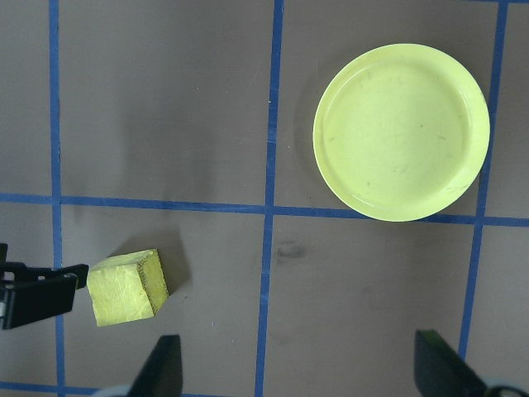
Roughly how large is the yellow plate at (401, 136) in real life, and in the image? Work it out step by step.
Physical size ≈ 18.6 cm
Edges: (401, 44), (401, 220)
Size in the image = 220 − 44 = 176 px
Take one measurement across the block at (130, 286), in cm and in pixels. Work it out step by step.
Physical size ≈ 7.9 cm
Edges: (90, 294), (164, 280)
Size in the image = √((164 − 90)² + (294 − 280)²) = 75 px
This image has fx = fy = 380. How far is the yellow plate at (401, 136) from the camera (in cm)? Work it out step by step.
Depth = focal length × physical size ÷ size in the image = 380 × 18.6 ÷ 176 = 40.2 cm
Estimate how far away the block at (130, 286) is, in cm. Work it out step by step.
Depth = focal length × physical size ÷ size in the image = 380 × 7.9 ÷ 75 = 40.0 cm
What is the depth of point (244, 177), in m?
0.430
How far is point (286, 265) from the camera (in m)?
0.443
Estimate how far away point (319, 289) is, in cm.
44.6
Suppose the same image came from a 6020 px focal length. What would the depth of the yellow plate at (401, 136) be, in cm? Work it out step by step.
Depth = focal length × physical size ÷ size in the image = 6020 × 18.6 ÷ 176 = 636.2 cm
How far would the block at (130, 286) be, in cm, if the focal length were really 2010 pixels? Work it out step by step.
Depth = focal length × physical size ÷ size in the image = 2010 × 7.9 ÷ 75 = 211.7 cm
